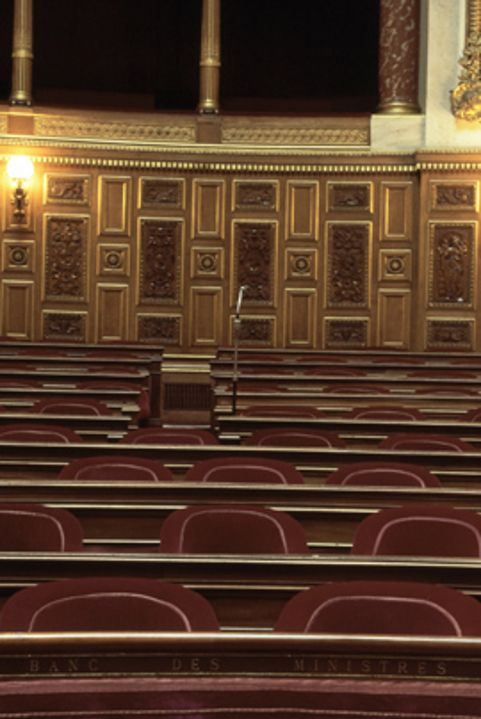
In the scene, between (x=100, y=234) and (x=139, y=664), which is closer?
(x=139, y=664)

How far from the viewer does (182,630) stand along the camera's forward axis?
2.90 metres

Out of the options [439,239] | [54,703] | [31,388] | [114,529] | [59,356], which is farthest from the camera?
[439,239]

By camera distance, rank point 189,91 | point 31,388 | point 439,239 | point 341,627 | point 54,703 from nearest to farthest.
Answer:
point 54,703 → point 341,627 → point 31,388 → point 439,239 → point 189,91

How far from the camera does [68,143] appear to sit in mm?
16089

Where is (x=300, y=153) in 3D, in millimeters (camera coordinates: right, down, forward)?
(743, -2555, 16102)

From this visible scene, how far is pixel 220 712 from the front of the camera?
237 centimetres

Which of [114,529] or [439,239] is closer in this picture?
[114,529]

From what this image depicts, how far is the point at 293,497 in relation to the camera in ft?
16.4

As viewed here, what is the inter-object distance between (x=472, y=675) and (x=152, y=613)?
0.78 metres

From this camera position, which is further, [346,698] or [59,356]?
[59,356]

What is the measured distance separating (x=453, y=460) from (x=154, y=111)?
1143 centimetres

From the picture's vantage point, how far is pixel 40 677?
2.43 metres

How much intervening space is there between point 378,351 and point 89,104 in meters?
6.41

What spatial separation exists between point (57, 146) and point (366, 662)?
14.2 m

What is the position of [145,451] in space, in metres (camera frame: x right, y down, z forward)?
(-0.45, 0.44, 6.14)

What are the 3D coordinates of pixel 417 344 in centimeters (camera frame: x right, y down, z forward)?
(217, -18, 1572)

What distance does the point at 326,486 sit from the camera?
5.07m

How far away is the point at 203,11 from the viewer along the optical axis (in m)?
16.9

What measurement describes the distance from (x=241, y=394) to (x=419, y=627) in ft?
20.3

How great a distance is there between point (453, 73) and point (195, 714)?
14139 mm

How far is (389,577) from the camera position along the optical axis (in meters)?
3.74

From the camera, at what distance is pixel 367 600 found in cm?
297
